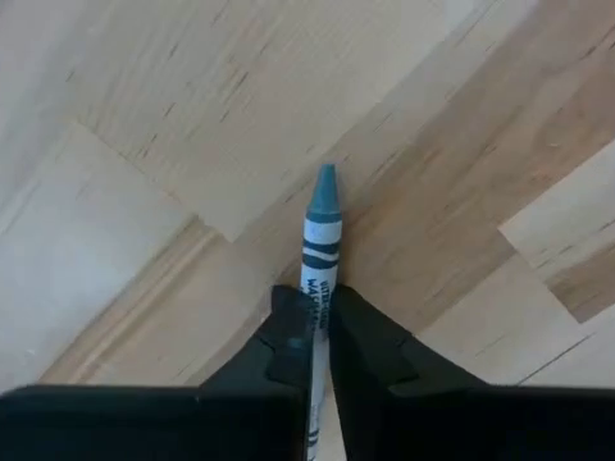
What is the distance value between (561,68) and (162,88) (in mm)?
73

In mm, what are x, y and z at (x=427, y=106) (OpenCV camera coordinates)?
(22, -23, 80)

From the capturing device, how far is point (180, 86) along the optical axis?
0.074m

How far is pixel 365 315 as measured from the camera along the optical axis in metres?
0.084

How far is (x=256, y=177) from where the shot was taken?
0.084 meters

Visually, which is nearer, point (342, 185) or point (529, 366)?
point (342, 185)

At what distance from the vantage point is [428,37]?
0.074 meters

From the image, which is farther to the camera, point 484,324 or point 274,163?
point 484,324

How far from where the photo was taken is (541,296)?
0.343ft

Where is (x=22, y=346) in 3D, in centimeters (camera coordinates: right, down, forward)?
(-7.2, 2.9, 9.9)

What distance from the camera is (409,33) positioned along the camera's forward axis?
0.073 meters

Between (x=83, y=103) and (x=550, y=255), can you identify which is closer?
(x=83, y=103)

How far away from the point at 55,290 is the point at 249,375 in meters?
0.060

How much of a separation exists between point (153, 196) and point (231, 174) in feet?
0.055

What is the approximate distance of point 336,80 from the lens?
0.076m

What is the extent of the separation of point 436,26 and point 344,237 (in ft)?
0.144

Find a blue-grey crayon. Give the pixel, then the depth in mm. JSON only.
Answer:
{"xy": [320, 231], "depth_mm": 86}

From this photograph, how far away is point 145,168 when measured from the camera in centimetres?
8.1
